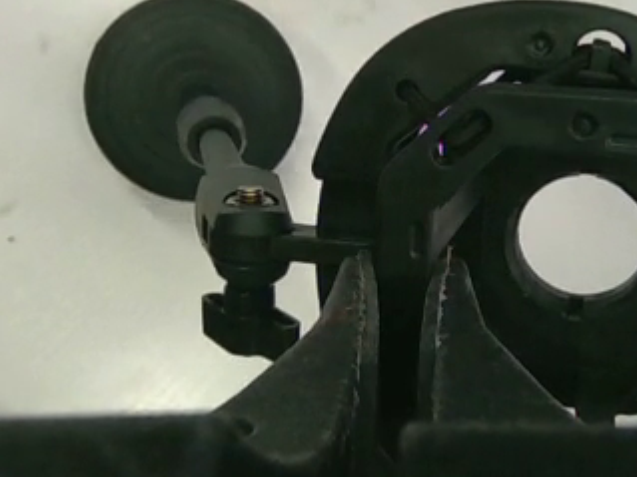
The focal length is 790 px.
what is distance of the spot at (562, 154) to the camera
Use cm.
13.9
What is the distance between the spot at (528, 242) and the spot at (512, 278), measured point to point in cm?
38.0
How much extra distance from the camera does the spot at (120, 110) have compared with the spot at (512, 278) in cm?
30.7
The spot at (172, 92) vs the spot at (530, 76): is the first one nearer the camera?
nope
What's the spatial distance between the spot at (562, 154) and the spot at (120, 110) in cm?
36.1
Camera distance of the spot at (528, 242) in cm?
51.9
